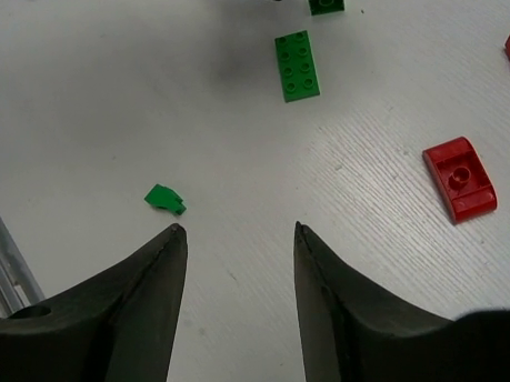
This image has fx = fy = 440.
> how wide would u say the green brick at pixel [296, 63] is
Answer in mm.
32 millimeters
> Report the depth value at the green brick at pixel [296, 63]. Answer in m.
0.398 meters
